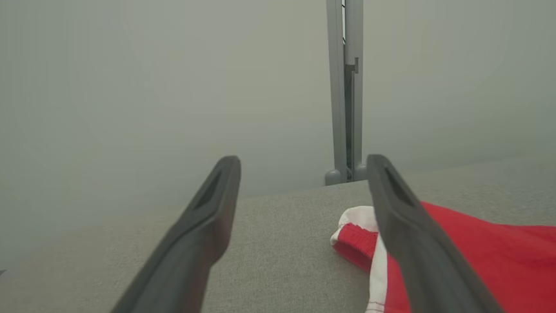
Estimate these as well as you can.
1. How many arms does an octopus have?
An octopus has eight arms.
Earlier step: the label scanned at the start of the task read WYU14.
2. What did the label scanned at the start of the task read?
The label read WYU14.
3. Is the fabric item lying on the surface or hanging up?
Lying on the surface
4. The point at (358, 85) and the garment located at (540, 270): distance?
524 mm.
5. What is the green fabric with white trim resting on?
The fabric is red, not green; it rests on a grey surface.
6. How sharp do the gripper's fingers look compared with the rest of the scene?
The gripper's fingers look soft and blurry, while the things behind them are sharper.
